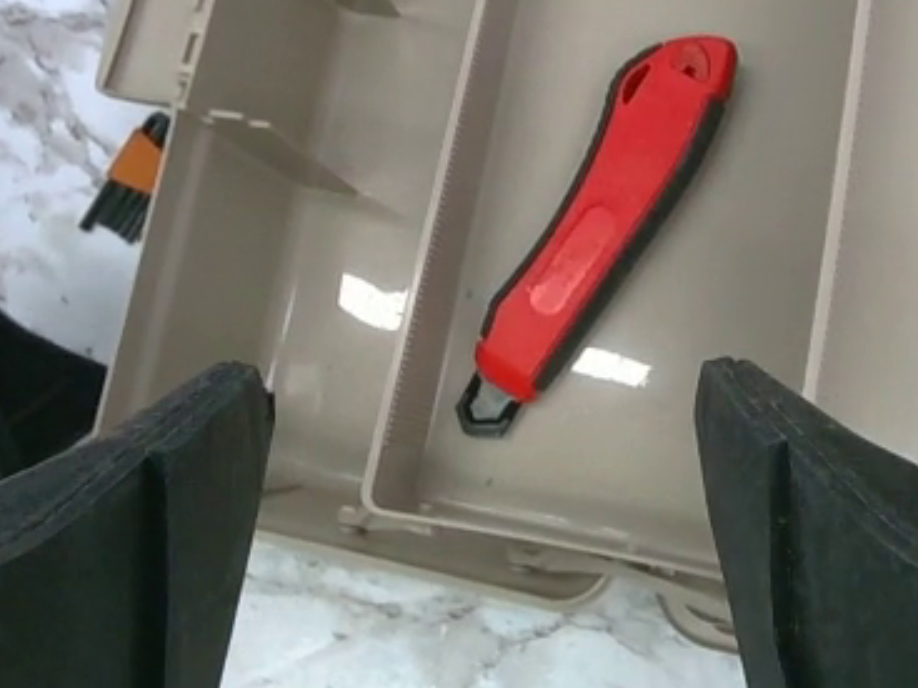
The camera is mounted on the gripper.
Input: Give me the range from the camera to the handle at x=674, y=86. Report lengths in mm.
Output: 334 mm.
Input: Relative to my fingertips, how far to the side is the handle, in mm?
Output: Right 59 mm.
